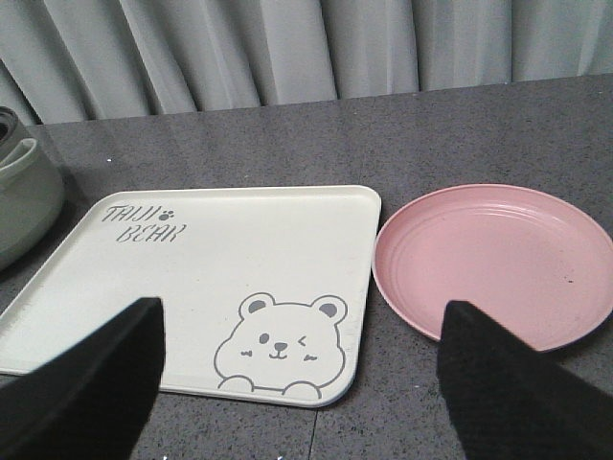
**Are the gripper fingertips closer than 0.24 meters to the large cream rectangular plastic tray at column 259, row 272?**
No

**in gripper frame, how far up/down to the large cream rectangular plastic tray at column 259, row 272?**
0.159 meters down

